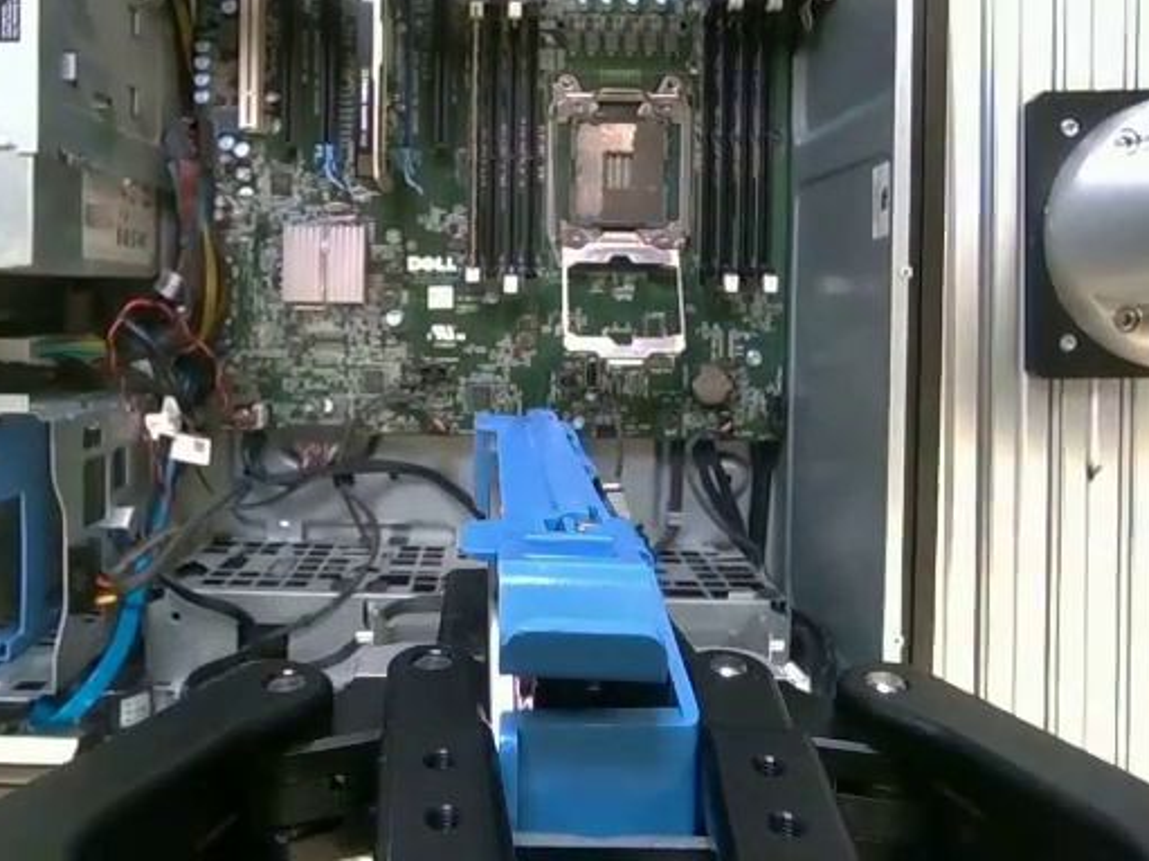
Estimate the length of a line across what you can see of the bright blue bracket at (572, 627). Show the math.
True size: about 2.0 cm
Endpoints: (499, 640), (665, 611)
Size in pixels = sqrt((665 - 499)^2 + (640 - 611)^2) = 169 px
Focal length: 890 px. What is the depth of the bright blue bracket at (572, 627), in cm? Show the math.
Depth = focal length * true size / size in pixels = 890 * 2.0 / 169 = 10.5 cm
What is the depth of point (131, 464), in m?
0.428
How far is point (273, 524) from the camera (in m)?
0.504
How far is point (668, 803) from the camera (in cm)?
9.7
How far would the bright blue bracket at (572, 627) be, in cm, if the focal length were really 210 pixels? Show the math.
Depth = focal length * true size / size in pixels = 210 * 2.0 / 169 = 2.5 cm
